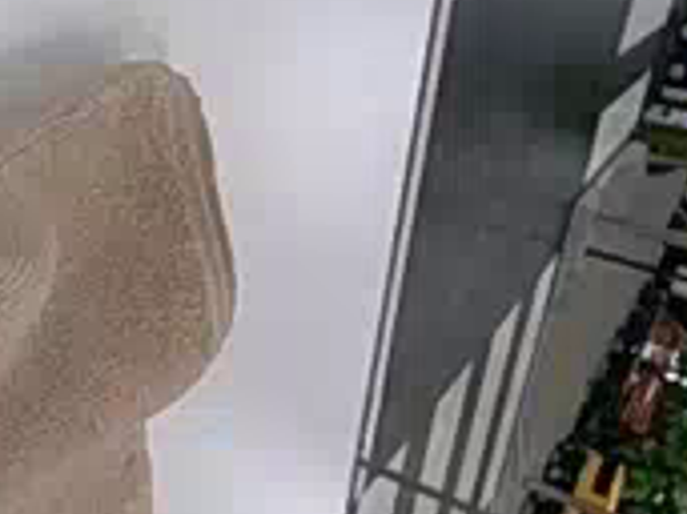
Prompt: How far does the spot at pixel 572,443 lie from the point of view of this shot in feet? Digits only.
Response: 33.9

Prompt: In terms of distance to the camera, which is greater: the spot at pixel 644,150 or the spot at pixel 283,471?
Response: spot at pixel 644,150

Prompt: What's the camera depth reading for the spot at pixel 684,463 in feet? Digits only.
Response: 34.8

Prompt: what is distance of the spot at pixel 331,307 to the camera
Report lengths in feet. Digits only.
Response: 1.8

Prompt: In three-dimensional space, how far apart are the spot at pixel 283,471 and the spot at pixel 331,307 in feet? Digits only.
Response: 0.4

Prompt: Give me the depth of the spot at pixel 327,355. Report lengths in feet. Digits only.
Response: 1.9

